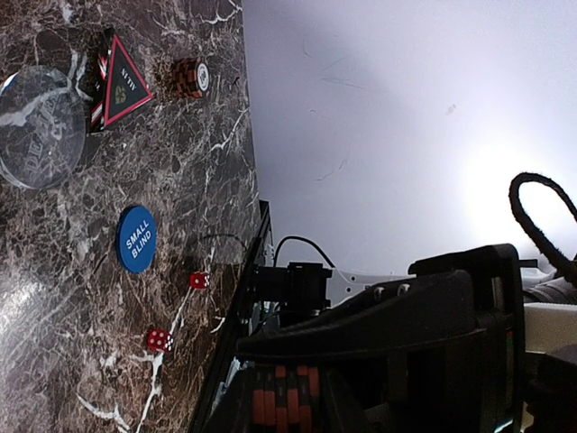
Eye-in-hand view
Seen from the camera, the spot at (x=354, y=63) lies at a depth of 0.52 meters.
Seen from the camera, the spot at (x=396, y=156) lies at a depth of 0.60 meters.
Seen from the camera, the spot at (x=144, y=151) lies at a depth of 0.22 meters.
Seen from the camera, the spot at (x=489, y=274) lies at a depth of 0.10 meters.
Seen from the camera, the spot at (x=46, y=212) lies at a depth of 0.13 meters.
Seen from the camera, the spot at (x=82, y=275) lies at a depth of 0.15 meters.
